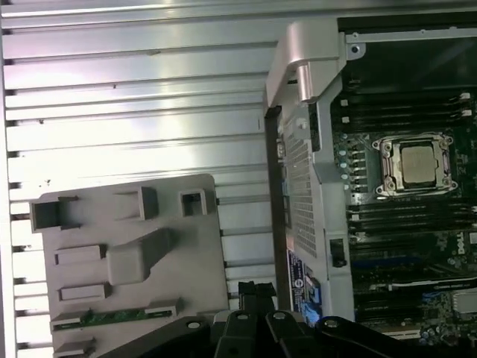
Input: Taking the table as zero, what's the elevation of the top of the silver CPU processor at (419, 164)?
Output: It reaches 2.0 centimetres.
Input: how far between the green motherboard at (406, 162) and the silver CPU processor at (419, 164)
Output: It's about 1.7 centimetres.
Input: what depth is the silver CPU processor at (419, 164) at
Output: 35.4 centimetres, roughly.
